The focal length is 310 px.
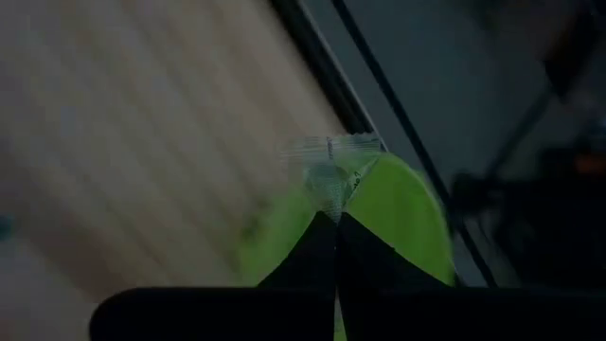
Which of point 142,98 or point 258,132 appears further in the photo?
point 258,132

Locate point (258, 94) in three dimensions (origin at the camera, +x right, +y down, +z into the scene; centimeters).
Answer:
(-4.5, -7.4, 29.3)

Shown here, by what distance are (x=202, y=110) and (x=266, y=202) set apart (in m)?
0.099

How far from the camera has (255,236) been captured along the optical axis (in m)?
0.266

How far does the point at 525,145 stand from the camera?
2.254 meters

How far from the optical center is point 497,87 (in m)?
2.149

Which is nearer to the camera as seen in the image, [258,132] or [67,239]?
[67,239]

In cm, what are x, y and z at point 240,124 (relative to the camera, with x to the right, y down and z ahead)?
(-5.9, -4.3, 28.0)

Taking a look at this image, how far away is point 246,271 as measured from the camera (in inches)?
9.96

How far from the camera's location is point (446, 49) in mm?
1902

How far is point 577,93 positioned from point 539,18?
792 millimetres

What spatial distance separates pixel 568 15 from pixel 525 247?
2.497 meters

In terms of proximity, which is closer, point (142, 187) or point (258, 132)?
point (142, 187)

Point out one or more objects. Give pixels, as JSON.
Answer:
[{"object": "clear-wrapped candy", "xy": [329, 170]}]

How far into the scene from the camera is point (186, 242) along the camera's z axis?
24.4 centimetres

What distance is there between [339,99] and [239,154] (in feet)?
0.420

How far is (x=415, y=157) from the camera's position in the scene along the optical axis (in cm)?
164.8

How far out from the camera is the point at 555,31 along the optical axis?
2.743 meters
